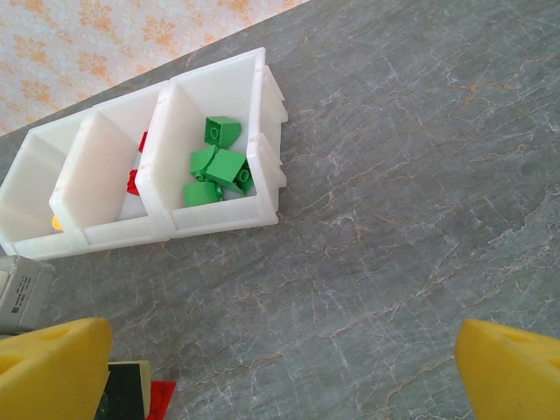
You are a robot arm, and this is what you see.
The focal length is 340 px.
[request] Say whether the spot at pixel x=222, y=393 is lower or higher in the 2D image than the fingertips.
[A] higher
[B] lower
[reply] B
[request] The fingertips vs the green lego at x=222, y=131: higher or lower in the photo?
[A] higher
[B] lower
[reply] B
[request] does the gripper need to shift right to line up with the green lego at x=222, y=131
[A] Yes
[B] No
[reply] B
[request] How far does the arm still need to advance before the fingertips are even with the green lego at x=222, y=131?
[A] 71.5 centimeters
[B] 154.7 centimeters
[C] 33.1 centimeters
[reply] C
